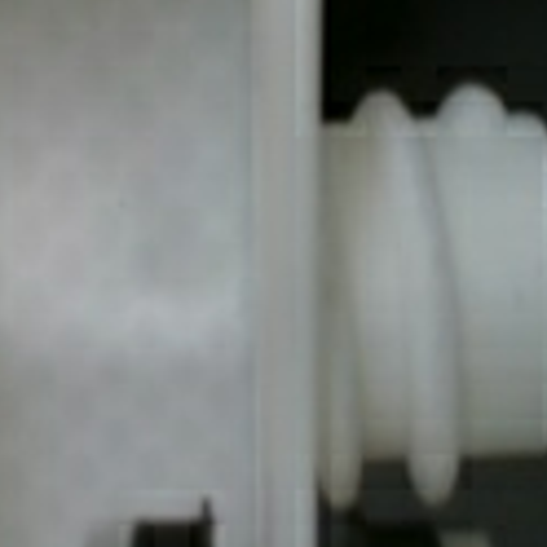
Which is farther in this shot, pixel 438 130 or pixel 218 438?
pixel 218 438

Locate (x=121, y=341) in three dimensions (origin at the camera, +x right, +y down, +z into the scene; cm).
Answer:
(-2.3, 0.6, 10.6)

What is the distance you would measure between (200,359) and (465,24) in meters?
0.048

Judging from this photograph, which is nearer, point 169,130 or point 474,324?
point 474,324

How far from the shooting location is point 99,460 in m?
0.110

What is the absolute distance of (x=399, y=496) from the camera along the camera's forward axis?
115 millimetres

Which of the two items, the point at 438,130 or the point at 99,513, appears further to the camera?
the point at 99,513

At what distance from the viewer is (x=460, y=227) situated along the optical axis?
0.066 metres

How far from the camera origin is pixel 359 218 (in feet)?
0.214

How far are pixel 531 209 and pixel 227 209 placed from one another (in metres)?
0.047

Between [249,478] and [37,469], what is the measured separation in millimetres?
34

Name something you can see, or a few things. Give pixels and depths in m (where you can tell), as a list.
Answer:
- ribbed white knob (460, 310): 0.066 m
- thin white wall (280, 112)

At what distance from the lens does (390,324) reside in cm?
6.4

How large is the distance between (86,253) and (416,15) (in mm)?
52

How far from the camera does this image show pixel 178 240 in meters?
0.102

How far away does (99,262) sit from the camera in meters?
0.102

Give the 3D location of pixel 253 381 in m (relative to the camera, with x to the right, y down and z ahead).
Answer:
(-0.003, 0.009, 0.109)

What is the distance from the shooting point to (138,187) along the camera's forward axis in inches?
3.93
